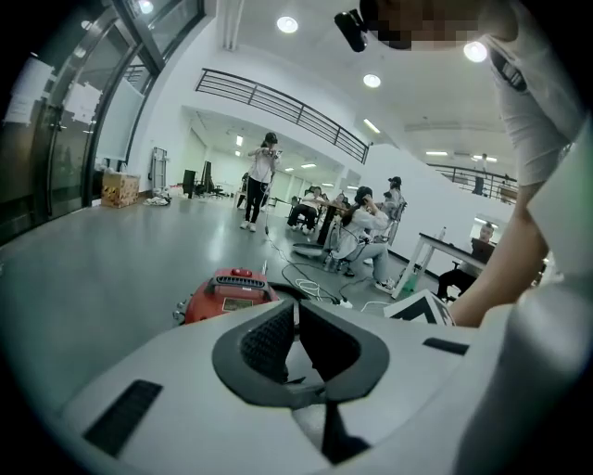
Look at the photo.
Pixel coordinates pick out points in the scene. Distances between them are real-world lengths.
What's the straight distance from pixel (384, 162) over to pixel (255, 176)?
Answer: 485 cm.
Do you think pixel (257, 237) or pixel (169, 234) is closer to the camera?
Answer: Pixel (169, 234).
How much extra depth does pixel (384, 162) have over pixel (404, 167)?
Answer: 66 cm.
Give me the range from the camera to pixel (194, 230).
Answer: 158 cm.
